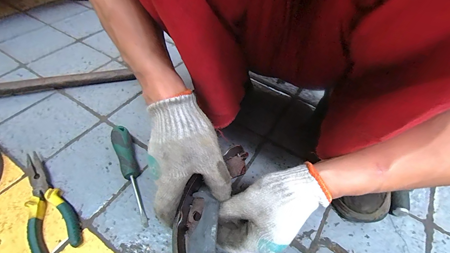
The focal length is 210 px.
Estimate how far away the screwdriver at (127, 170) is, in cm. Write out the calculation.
Opposite edges: (115, 126), (148, 226)
True span parallel to the image plane ~ 17.6 cm
Apparent span = sqrt((148 - 115)**2 + (226 - 126)**2) = 105 px
Depth = focal length * true span / apparent span = 210 * 17.6 / 105 = 35.2 cm
